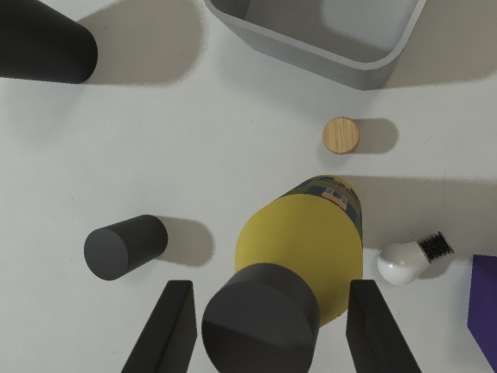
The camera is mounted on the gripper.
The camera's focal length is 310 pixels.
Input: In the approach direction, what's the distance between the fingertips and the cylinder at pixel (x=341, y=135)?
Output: The cylinder at pixel (x=341, y=135) lies ahead of the gripper tips, along the gripper axis, by 4.8 in.
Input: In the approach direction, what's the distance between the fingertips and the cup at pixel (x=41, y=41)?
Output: The cup at pixel (x=41, y=41) lies ahead of the gripper tips, along the gripper axis, by 6.5 in.
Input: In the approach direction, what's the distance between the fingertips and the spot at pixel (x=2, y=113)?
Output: The spot at pixel (x=2, y=113) lies ahead of the gripper tips, along the gripper axis, by 9.6 in.
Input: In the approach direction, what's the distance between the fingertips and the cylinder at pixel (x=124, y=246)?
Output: The cylinder at pixel (x=124, y=246) lies ahead of the gripper tips, along the gripper axis, by 4.9 in.
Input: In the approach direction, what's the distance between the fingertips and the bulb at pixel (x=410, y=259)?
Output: The bulb at pixel (x=410, y=259) lies ahead of the gripper tips, along the gripper axis, by 3.7 in.
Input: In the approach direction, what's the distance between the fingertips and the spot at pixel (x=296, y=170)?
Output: The spot at pixel (x=296, y=170) lies ahead of the gripper tips, along the gripper axis, by 5.9 in.
